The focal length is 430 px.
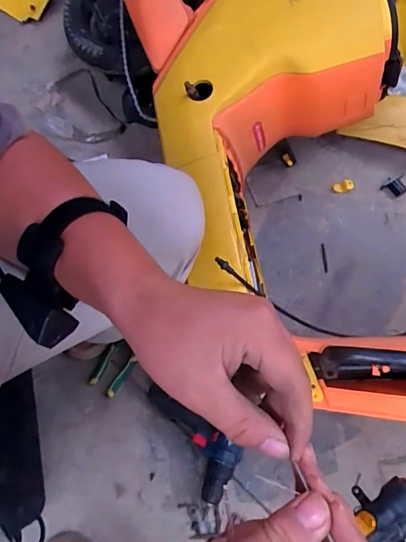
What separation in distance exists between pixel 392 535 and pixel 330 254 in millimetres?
552

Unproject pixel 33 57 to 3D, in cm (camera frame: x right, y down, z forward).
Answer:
(-45.2, -57.0, 116.2)

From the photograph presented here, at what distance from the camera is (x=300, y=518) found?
8.68 inches

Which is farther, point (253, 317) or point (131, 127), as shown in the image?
point (131, 127)

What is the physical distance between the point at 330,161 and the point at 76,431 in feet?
2.632

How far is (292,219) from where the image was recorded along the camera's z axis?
97.6 cm

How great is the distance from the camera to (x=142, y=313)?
271mm

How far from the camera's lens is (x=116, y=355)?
0.873 meters

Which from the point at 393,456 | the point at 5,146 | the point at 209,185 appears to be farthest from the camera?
the point at 393,456

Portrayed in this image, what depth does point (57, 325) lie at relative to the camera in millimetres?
338

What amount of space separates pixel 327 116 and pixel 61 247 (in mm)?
682

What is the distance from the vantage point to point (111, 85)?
105.8 cm

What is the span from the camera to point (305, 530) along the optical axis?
21.7 cm

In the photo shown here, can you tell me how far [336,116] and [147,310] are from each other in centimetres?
71.7

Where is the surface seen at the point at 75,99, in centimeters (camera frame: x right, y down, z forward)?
(-31.3, -42.3, 107.4)

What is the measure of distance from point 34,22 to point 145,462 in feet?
3.655

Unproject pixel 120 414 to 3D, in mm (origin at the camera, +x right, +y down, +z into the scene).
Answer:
(-157, 274, 838)

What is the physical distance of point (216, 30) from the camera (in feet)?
2.452

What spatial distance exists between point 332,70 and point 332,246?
14.65 inches

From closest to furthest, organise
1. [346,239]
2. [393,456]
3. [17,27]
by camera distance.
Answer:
[393,456], [346,239], [17,27]

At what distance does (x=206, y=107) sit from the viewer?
724 mm

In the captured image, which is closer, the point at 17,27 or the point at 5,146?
the point at 5,146

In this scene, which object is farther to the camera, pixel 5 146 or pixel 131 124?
pixel 131 124
